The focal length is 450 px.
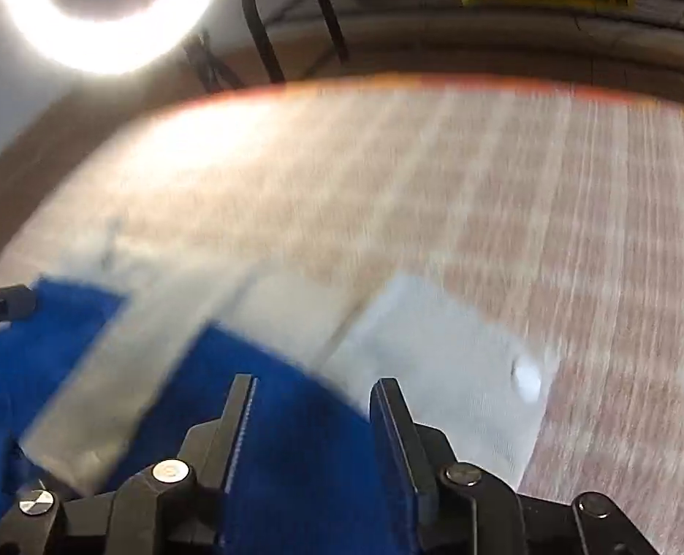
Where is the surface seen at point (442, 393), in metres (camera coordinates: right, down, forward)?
(0.042, 0.048, 0.178)

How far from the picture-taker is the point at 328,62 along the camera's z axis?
1183mm

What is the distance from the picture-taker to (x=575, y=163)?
26.7cm

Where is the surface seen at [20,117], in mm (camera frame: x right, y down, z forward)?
(-1866, -943, 2022)

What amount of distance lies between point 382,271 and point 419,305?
41 mm

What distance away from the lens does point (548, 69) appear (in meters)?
0.91

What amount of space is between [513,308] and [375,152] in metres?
0.17

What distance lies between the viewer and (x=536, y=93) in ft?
1.09

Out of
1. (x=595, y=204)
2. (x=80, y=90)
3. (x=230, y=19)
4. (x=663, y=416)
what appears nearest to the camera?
(x=663, y=416)

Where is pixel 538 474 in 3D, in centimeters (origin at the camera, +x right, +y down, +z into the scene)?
(7.7, 7.5, 15.0)

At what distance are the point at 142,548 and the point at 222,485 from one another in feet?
0.07

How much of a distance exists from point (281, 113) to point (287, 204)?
157 mm

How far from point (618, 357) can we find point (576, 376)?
0.080 feet

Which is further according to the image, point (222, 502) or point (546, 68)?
point (546, 68)

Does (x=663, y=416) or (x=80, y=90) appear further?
(x=80, y=90)

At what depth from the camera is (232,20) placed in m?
1.38

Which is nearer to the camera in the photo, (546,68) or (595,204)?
(595,204)

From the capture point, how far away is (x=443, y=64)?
1.03 meters

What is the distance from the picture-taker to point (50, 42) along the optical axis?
1.325ft

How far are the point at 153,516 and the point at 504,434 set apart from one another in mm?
139

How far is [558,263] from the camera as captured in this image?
214mm

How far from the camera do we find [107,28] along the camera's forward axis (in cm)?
42.6

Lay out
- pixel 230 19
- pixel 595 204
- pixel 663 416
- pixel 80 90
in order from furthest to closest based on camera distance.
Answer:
pixel 80 90
pixel 230 19
pixel 595 204
pixel 663 416
